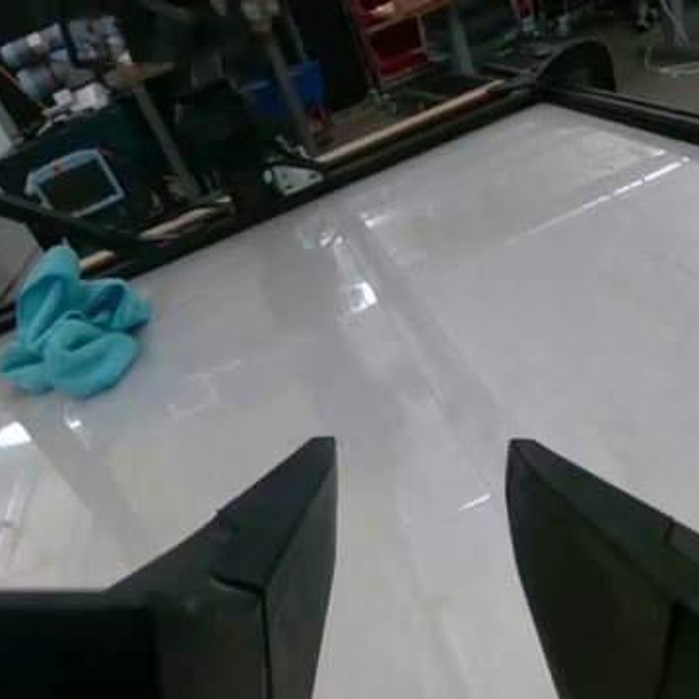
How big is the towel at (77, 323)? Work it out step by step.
True size ≈ 11.4 cm
Endpoints: (34, 391), (105, 280)
Size in the image = √((105 - 34)² + (391 - 280)²) = 132 px
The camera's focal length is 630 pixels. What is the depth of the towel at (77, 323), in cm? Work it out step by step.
Distance = focal length · true size / size in the image = 630 · 11.4 / 132 = 54.4 cm
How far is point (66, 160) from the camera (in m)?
2.237
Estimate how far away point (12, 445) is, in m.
0.500
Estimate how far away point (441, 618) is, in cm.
25.1
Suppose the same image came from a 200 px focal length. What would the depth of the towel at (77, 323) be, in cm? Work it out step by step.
Distance = focal length · true size / size in the image = 200 · 11.4 / 132 = 17.3 cm
